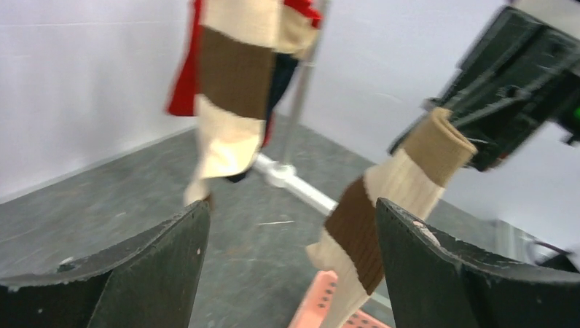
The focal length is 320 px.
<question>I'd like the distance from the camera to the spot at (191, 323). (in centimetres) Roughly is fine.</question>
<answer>~39 centimetres</answer>
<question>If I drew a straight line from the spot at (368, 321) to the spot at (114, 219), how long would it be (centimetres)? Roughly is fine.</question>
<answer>~40 centimetres</answer>
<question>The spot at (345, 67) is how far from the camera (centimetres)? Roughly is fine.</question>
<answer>~82 centimetres</answer>
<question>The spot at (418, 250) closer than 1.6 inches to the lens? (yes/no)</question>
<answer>no</answer>
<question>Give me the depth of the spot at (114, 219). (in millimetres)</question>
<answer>~491 millimetres</answer>
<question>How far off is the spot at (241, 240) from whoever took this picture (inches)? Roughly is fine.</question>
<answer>~20 inches</answer>
